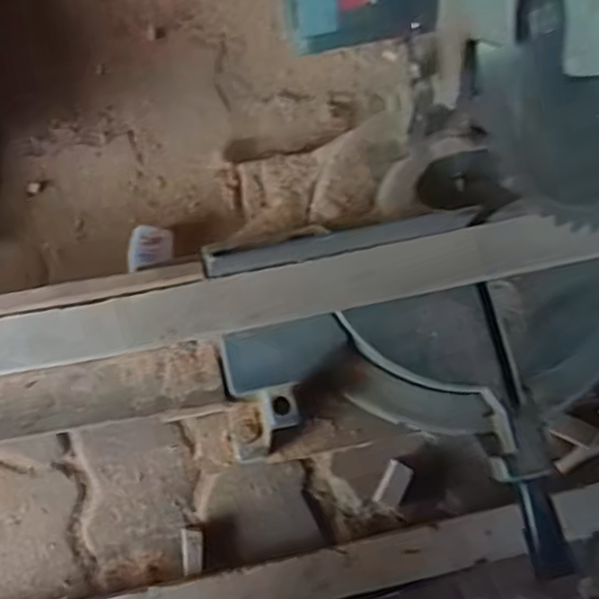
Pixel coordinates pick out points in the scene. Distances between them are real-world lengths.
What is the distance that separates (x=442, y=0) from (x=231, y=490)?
442 millimetres

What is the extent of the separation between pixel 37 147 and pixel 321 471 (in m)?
0.440

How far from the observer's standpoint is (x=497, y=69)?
1.685ft

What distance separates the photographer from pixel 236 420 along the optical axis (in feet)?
2.005

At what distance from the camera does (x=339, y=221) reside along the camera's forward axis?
60.0 centimetres

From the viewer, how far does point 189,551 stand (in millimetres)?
607

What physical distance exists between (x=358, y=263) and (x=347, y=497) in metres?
0.231

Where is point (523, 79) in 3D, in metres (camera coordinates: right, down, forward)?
(0.138, -0.138, 0.483)

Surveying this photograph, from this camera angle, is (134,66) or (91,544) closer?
(91,544)

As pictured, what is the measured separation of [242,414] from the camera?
1.991 feet

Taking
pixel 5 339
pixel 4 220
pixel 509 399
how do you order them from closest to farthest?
pixel 5 339 → pixel 509 399 → pixel 4 220

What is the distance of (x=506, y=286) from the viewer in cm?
61.3

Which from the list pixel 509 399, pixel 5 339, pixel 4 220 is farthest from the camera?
pixel 4 220

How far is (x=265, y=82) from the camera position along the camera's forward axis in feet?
2.558

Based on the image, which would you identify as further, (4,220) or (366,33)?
(4,220)

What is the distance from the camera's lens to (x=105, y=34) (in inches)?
29.54

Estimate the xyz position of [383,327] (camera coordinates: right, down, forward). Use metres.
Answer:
(0.065, 0.025, 0.590)

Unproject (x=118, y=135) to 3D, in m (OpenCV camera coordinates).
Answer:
(-0.191, -0.170, 0.723)

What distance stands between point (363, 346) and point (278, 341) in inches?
2.76

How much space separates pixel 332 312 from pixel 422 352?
81mm

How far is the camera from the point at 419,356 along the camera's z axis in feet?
1.946

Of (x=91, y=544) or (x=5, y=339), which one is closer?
(x=5, y=339)

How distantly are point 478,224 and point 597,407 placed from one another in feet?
0.707
